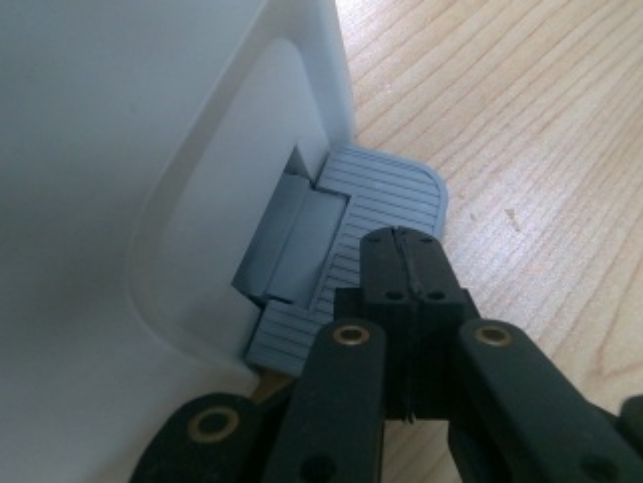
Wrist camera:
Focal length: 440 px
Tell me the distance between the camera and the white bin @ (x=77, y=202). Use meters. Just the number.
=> 0.057
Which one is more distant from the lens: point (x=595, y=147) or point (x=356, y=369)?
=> point (x=595, y=147)
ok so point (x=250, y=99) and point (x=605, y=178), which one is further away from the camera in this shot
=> point (x=605, y=178)
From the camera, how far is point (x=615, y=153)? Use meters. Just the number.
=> 0.126
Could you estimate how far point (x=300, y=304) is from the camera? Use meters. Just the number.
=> 0.100
